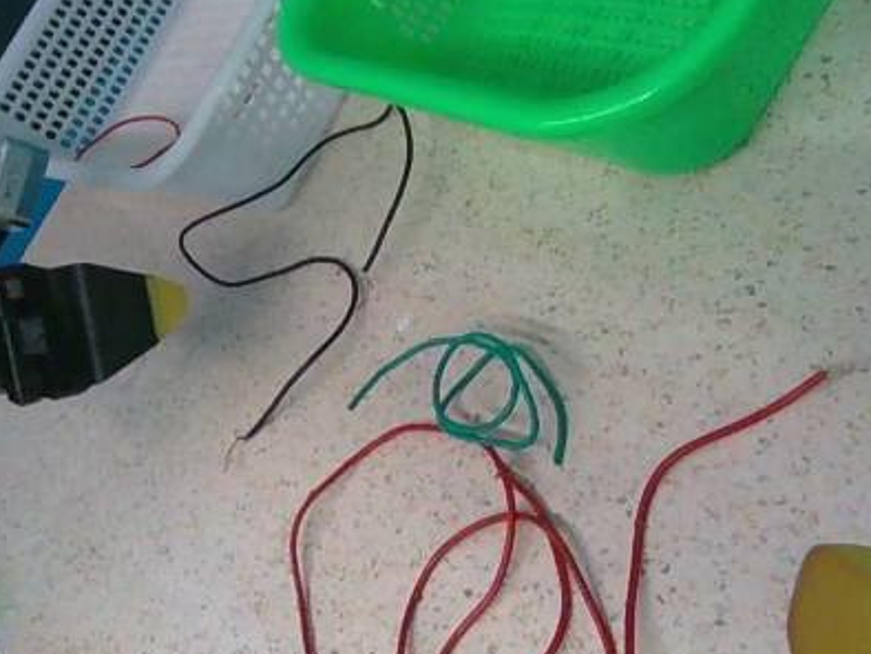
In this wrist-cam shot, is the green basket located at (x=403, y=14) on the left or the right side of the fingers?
right
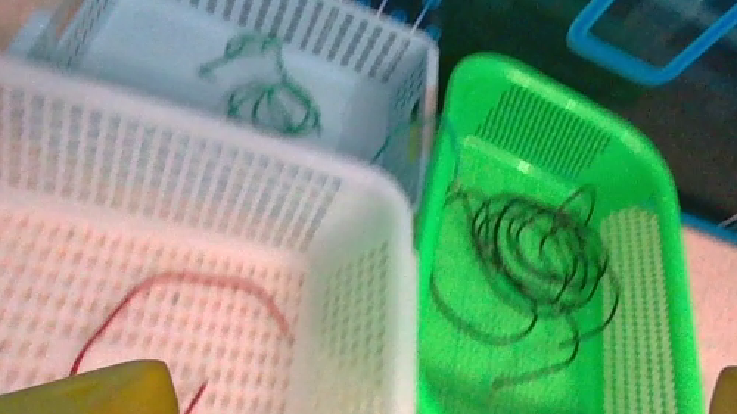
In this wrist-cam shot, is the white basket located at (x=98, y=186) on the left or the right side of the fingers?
left
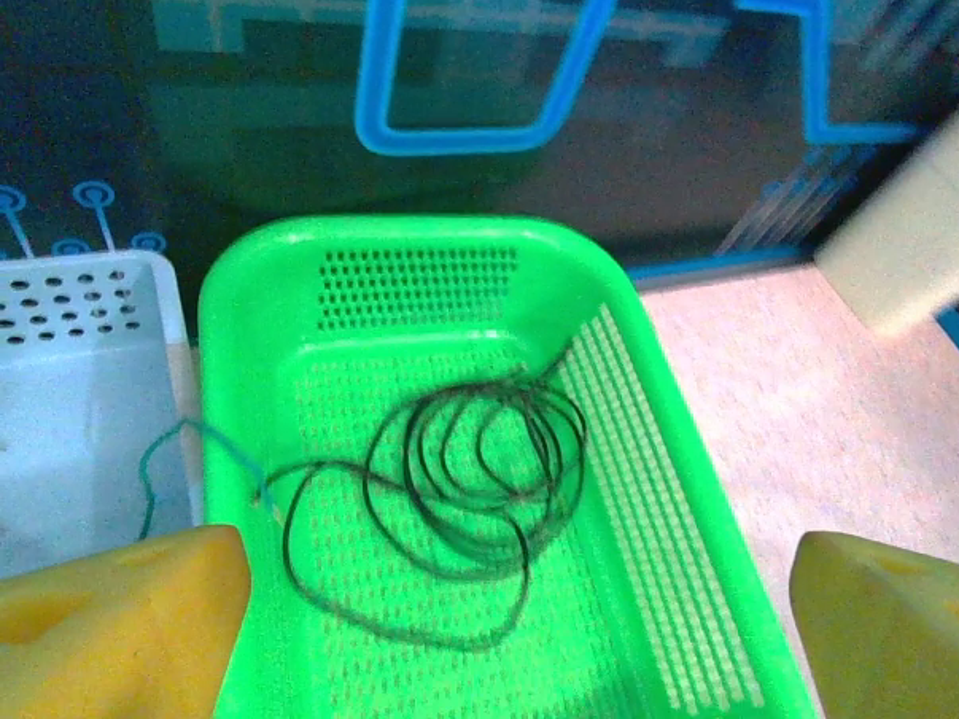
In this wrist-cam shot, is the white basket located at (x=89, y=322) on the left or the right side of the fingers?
left
